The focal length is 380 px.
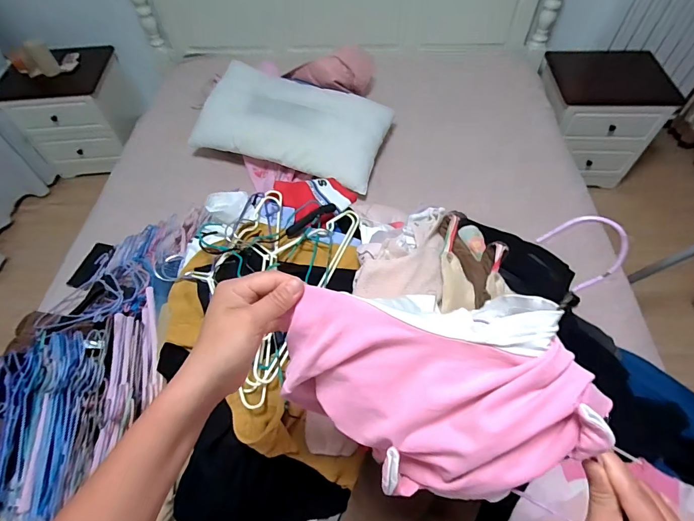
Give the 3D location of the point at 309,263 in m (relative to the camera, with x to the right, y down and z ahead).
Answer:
(-0.072, 0.005, 0.741)

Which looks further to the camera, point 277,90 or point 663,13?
point 663,13

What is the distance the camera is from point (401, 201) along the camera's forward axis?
1.317 meters

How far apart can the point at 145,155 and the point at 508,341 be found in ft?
5.032

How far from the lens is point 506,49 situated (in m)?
1.813

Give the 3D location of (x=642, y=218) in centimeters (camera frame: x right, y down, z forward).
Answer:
(158.0, -22.5, 203.5)

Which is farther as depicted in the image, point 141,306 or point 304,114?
point 304,114

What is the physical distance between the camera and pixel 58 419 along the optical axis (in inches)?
31.74

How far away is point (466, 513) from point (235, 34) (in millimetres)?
2350

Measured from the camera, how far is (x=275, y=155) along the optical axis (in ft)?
4.317

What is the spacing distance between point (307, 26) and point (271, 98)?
1.111 meters

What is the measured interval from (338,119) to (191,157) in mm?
602

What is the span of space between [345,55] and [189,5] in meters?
0.977

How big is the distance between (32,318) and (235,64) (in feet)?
3.796

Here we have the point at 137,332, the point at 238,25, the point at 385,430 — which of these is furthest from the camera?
the point at 238,25

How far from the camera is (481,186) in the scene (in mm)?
1363

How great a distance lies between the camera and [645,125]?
63.23 inches

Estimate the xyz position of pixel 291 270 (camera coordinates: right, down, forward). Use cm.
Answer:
(-10.2, 1.8, 70.5)

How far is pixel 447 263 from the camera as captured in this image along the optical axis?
69.9cm

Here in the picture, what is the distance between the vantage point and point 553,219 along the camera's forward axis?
3.930 ft

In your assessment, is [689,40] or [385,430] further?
[689,40]

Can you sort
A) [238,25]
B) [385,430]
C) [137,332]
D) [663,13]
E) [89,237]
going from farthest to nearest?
1. [238,25]
2. [663,13]
3. [89,237]
4. [137,332]
5. [385,430]

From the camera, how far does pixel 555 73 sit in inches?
72.02
